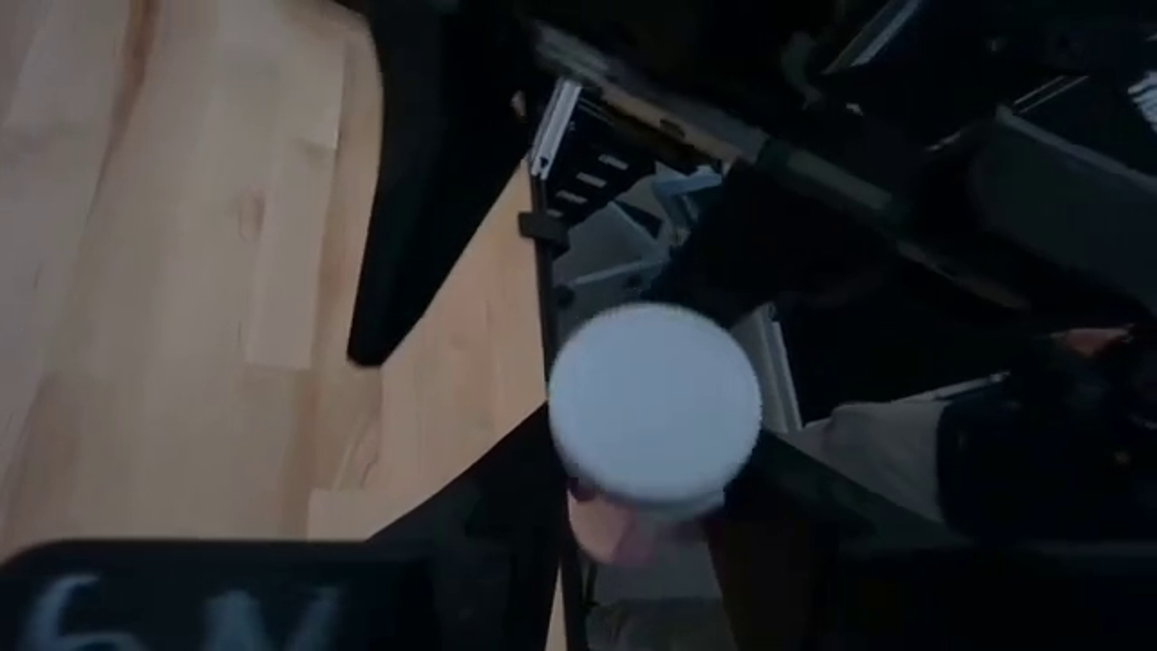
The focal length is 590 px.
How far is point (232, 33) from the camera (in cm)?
45.4
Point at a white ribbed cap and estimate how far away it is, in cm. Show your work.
Position in the image: (653, 391)
Endpoints: (558, 356), (748, 451)
Apparent size = sqrt((748 - 558)^2 + (451 - 356)^2) = 212 px
True size: about 2.7 cm
Distance from the camera = focal length * true size / apparent size = 590 * 2.7 / 212 = 7.5 cm
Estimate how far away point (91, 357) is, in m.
0.325
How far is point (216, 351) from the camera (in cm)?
36.7
